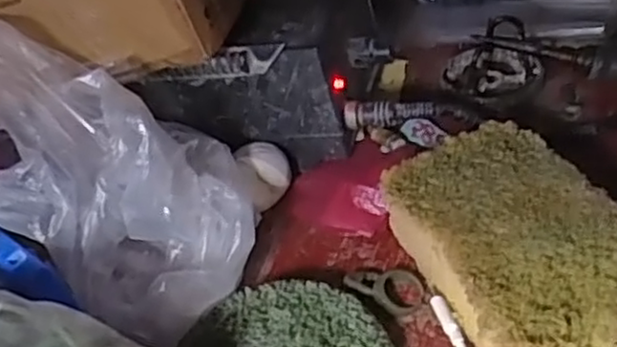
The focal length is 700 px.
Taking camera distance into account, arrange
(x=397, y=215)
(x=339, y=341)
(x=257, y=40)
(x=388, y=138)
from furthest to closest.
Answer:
(x=388, y=138), (x=257, y=40), (x=397, y=215), (x=339, y=341)

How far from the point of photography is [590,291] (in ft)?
0.97

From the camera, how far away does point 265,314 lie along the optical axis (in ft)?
1.09

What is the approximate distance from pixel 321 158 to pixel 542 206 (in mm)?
149

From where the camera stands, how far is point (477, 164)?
1.176 ft

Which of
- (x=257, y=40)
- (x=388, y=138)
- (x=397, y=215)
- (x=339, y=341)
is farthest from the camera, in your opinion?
(x=388, y=138)

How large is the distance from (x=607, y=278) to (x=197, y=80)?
0.25 meters

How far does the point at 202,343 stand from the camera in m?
0.33

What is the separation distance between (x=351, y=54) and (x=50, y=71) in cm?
17.7

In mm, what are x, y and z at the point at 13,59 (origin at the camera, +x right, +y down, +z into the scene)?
(-141, -55, 348)

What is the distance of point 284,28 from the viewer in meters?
0.41

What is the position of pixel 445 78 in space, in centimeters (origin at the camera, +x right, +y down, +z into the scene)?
(9.7, -6.7, 48.8)

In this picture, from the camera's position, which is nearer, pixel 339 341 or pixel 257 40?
pixel 339 341

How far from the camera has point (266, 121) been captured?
42.2 centimetres

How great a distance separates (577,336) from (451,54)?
275 mm

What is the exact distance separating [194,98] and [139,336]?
0.493 feet

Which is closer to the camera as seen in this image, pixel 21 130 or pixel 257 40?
pixel 21 130

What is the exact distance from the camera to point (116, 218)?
0.34m

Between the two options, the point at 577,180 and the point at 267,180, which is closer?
the point at 577,180

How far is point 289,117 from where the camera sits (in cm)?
41.5

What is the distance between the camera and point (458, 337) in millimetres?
324

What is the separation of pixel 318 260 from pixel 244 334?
0.240ft

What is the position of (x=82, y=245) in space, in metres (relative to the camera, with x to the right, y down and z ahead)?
(-0.106, 0.034, 0.341)
